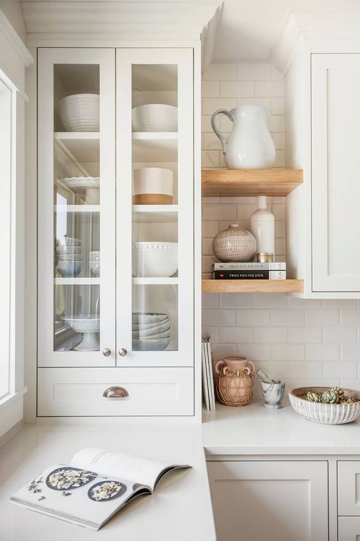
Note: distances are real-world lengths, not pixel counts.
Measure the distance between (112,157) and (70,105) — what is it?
0.89 ft

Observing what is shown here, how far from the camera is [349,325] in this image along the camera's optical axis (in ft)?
6.65

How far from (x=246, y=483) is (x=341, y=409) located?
0.46 m

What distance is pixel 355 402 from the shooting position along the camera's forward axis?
1692 millimetres

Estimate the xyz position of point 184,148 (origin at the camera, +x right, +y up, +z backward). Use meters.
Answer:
(0.02, 0.48, -1.68)

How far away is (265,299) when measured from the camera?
2031mm

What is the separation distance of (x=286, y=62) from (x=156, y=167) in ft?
2.70

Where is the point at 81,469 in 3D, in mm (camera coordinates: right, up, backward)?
(-286, -576, -1230)

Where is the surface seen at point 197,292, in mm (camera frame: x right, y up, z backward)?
(69, -86, -1672)

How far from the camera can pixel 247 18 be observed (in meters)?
1.69

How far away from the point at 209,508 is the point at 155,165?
121 centimetres

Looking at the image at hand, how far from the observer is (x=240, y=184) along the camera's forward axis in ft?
5.84

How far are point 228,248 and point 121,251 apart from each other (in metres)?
0.46

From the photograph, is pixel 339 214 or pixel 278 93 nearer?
pixel 339 214

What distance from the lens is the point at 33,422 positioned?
65.7 inches

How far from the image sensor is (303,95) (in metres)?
1.72

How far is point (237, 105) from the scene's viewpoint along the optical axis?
204 centimetres

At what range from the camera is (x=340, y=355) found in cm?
203

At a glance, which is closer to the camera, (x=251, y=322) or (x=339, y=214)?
(x=339, y=214)

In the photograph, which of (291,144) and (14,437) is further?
(291,144)

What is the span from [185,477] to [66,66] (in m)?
1.56
